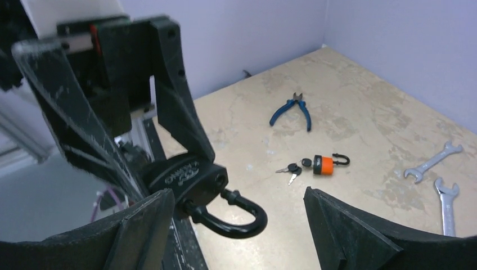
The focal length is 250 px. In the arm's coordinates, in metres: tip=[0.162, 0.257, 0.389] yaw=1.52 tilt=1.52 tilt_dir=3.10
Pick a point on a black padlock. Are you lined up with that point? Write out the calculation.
Black padlock: at (186, 174)
Going straight down, the gripper lands: below the picture
Error right in the picture ~ -0.044 m
Error up in the picture ~ 0.024 m
Picture right, in the arm's axes = (cos(yaw), sin(yaw)) = (cos(1.52), sin(1.52)) = (0.051, 0.999)
Picture up, in the arm's axes = (-sin(yaw), cos(yaw)) = (-0.999, 0.051)
Move = error right * picture right + error up * picture up = -0.044 * (0.051, 0.999) + 0.024 * (-0.999, 0.051) = (-0.026, -0.043) m
New position = tip + move = (0.162, 0.257) + (-0.026, -0.043) = (0.136, 0.214) m
Distance to move = sqrt((-0.026)**2 + (-0.043)**2) = 0.050 m
Lined up (within 0.02 m)? 0.050 >= 0.02, so no
